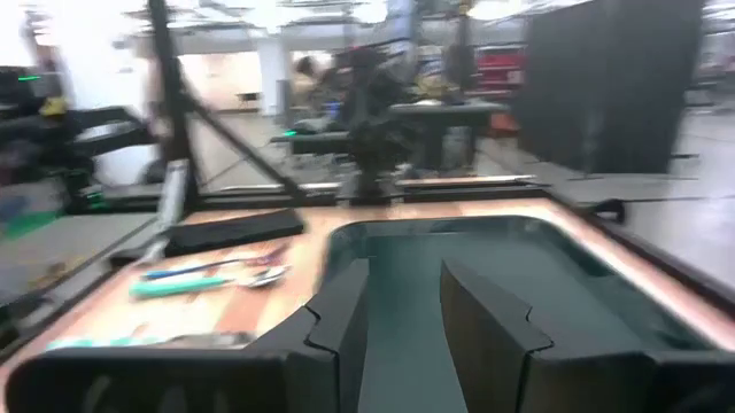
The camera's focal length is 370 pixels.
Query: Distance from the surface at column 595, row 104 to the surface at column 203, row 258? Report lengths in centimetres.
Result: about 415 cm
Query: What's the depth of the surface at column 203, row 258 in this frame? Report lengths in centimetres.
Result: about 56 cm
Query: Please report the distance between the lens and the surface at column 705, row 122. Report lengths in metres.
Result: about 4.40 m
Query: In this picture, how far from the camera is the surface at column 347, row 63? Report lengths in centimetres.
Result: about 62 cm
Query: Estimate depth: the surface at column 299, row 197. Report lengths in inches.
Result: about 30 in
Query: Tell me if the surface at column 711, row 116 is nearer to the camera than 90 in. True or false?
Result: false
